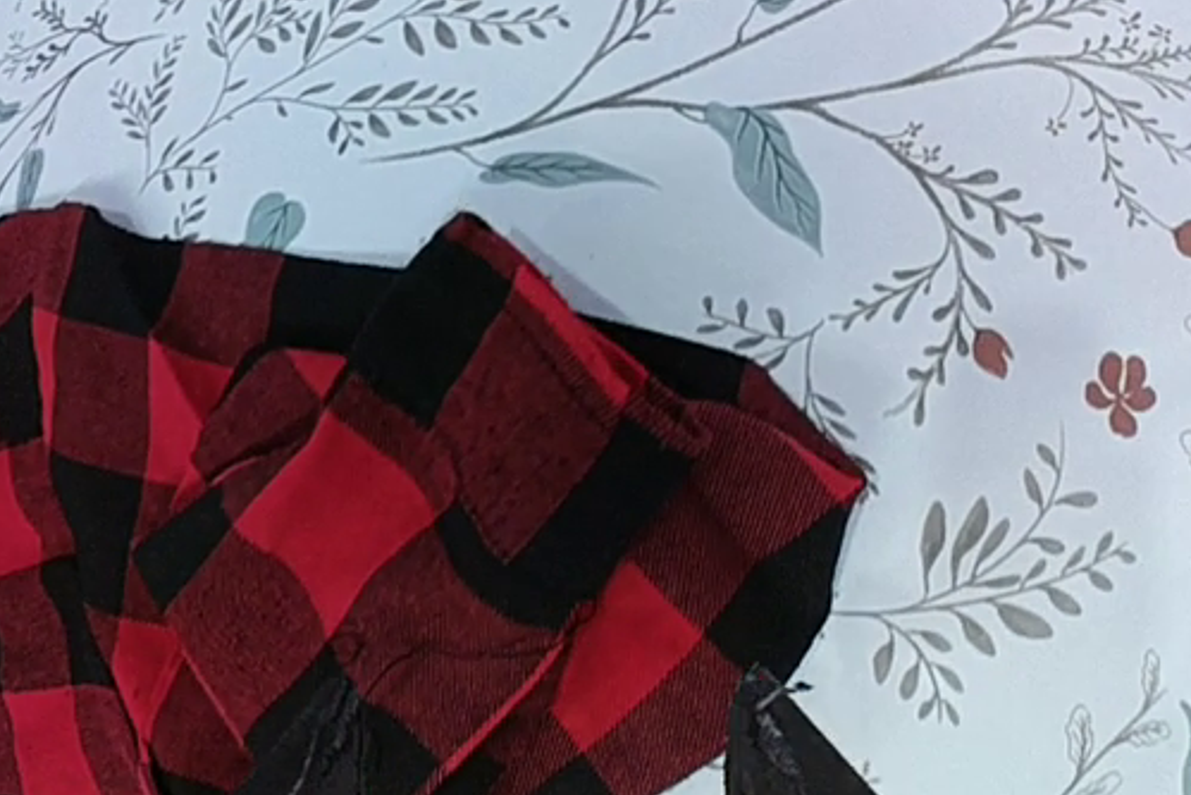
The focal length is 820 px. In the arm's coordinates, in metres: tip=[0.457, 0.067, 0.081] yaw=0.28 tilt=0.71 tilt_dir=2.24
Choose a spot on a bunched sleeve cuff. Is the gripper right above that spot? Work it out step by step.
Bunched sleeve cuff: at (554, 490)
Spot straight below the gripper: (629, 631)
Error right in the image ≈ -0.011 m
Error up in the image ≈ 0.027 m
Image right, in the arm's axes = (cos(yaw), sin(yaw)) = (cos(0.28), sin(0.28)) = (0.961, 0.276)
Image up, in the arm's axes = (-sin(yaw), cos(yaw)) = (-0.276, 0.961)
Move = error right × image right + error up × image up = -0.011 × (0.961, 0.276) + 0.027 × (-0.276, 0.961) = (-0.018, 0.023) m
Goal = tip + move = (0.457, 0.067) + (-0.018, 0.023) = (0.439, 0.090) m
Length of the move = √((-0.018)² + 0.023²) = 0.029 m
Lined up (within 0.02 m)? 0.029 ≥ 0.02, so no
